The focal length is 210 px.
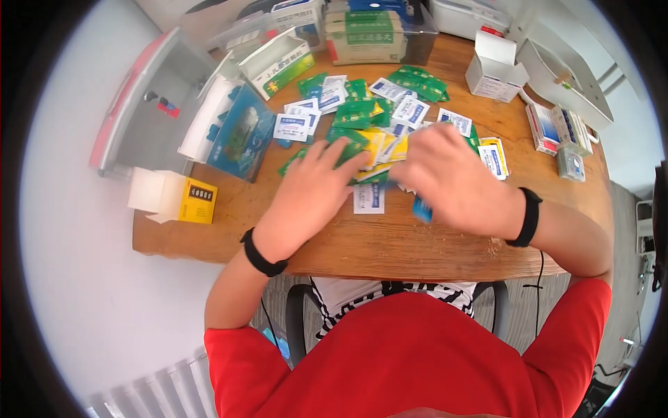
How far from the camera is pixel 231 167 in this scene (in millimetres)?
306

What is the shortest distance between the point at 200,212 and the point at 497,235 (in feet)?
1.564

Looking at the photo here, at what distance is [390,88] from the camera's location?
14.28 inches

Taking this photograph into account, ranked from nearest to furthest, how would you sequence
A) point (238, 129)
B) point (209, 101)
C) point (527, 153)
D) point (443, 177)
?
1. point (443, 177)
2. point (209, 101)
3. point (238, 129)
4. point (527, 153)

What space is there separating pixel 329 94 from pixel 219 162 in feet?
0.766

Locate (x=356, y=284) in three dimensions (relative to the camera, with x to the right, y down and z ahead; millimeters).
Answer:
(30, 177, 525)

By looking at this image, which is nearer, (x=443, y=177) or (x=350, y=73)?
(x=443, y=177)

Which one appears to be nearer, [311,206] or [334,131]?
[311,206]

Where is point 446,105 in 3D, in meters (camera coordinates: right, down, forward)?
(0.205, -0.218, 0.350)

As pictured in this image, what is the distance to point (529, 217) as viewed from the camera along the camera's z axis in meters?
0.176

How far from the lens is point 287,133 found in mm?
368

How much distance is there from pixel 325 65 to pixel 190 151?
13.42 inches

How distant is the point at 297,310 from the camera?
1.597ft

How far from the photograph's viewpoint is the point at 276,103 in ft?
1.321

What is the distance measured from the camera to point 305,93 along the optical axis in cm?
38.2

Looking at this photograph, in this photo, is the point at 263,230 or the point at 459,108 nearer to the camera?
the point at 263,230

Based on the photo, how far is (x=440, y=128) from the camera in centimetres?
19.4

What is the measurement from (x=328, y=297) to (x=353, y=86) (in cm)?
50.4

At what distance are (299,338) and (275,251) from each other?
345 millimetres

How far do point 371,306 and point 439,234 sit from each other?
258 mm

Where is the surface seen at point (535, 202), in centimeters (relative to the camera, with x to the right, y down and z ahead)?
(22.2, -1.5, 17.4)

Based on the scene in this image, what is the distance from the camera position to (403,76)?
14.04 inches

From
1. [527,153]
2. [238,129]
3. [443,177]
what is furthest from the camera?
[527,153]
